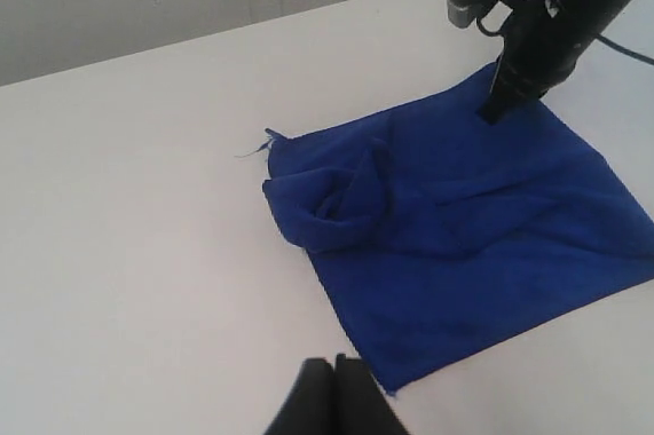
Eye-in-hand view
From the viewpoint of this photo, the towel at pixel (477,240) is 19.3 inches away.
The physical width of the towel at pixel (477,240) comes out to 11.6 inches.
